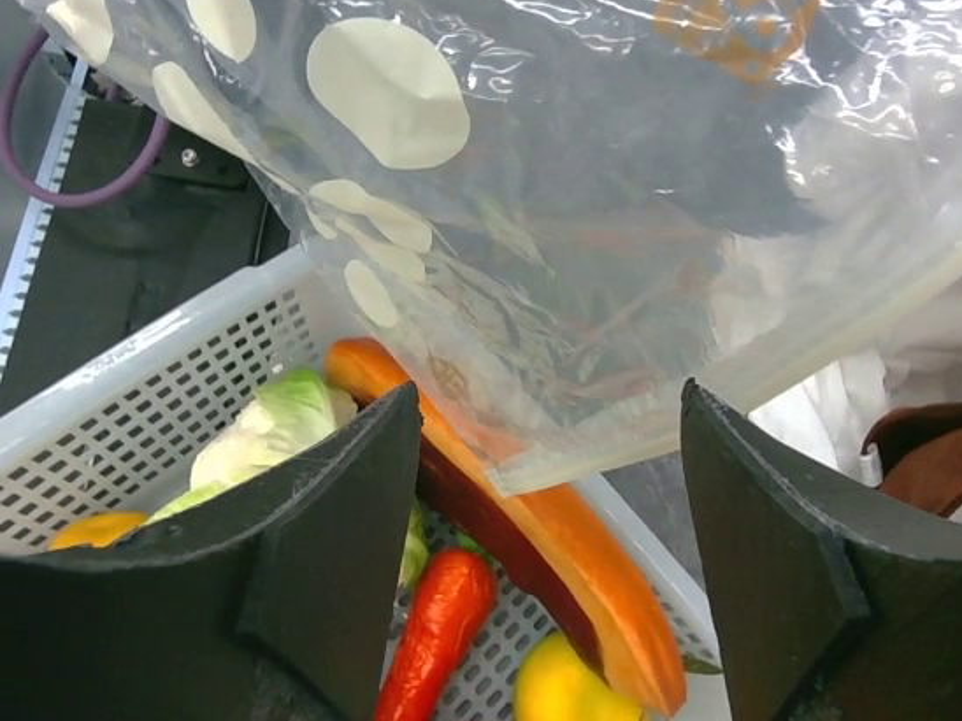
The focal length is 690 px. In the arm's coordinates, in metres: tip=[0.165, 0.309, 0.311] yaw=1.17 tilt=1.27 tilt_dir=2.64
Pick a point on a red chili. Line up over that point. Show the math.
Red chili: pixel (453, 595)
Going straight down, the gripper lands at: (401, 530)
Gap right in the image ≈ 0.026 m
Gap up in the image ≈ -0.037 m
Image right, in the arm's axes = (cos(yaw), sin(yaw)) = (cos(1.17), sin(1.17)) = (0.390, 0.921)
Image up, in the arm's axes = (-sin(yaw), cos(yaw)) = (-0.921, 0.390)
Move = gap right × image right + gap up × image up = 0.026 × (0.390, 0.921) + (-0.037) × (-0.921, 0.390) = (0.044, 0.010) m
Goal = tip + move = (0.165, 0.309) + (0.044, 0.010) = (0.209, 0.319) m
Length of the move = √(0.044² + 0.010²) = 0.045 m
Already lined up (within 0.02 m)? 0.045 ≥ 0.02, so no
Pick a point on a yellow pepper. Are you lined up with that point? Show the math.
Yellow pepper: pixel (564, 699)
Going straight down, the gripper lands at: (401, 530)
Gap right in the image ≈ 0.083 m
Gap up in the image ≈ -0.086 m
Image right, in the arm's axes = (cos(yaw), sin(yaw)) = (cos(1.17), sin(1.17)) = (0.390, 0.921)
Image up, in the arm's axes = (-sin(yaw), cos(yaw)) = (-0.921, 0.390)
Move = gap right × image right + gap up × image up = 0.083 × (0.390, 0.921) + (-0.086) × (-0.921, 0.390) = (0.112, 0.043) m
Goal = tip + move = (0.165, 0.309) + (0.112, 0.043) = (0.277, 0.352) m
Length of the move = √(0.112² + 0.043²) = 0.120 m
Lined up (within 0.02 m)? 0.120 ≥ 0.02, so no
